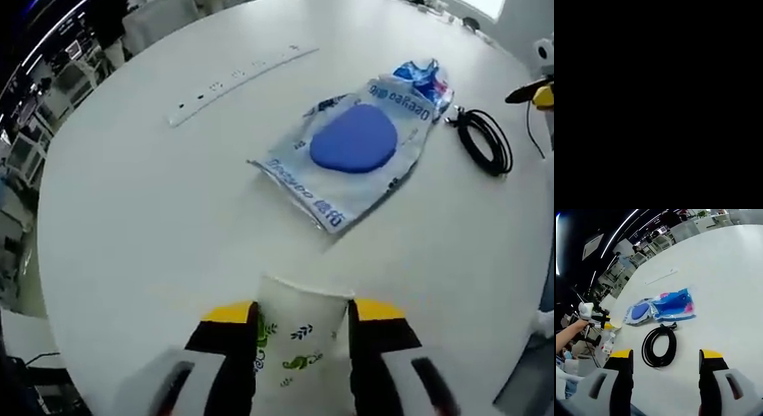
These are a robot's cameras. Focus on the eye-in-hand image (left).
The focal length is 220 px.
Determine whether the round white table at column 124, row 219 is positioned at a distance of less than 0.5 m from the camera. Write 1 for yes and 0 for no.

1

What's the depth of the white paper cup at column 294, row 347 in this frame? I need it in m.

0.097 m.

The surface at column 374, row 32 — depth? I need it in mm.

351 mm.

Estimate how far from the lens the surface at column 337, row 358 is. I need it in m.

0.141 m.

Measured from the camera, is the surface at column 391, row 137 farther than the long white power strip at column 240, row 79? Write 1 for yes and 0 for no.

0

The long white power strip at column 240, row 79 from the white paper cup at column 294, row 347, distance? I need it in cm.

34.6 cm.

